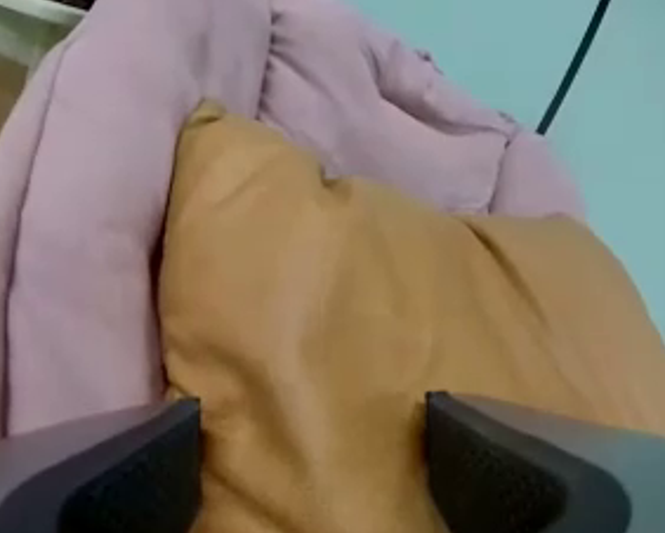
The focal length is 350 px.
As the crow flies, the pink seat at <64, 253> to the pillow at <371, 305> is 103 millimeters.
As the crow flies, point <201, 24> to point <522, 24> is 1283 millimeters.
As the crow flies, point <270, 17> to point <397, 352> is 291 millimeters.
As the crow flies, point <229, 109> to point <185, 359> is 161 millimeters.
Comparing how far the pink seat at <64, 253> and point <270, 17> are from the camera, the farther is point <270, 17>.
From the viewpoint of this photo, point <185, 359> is 120 millimeters away.
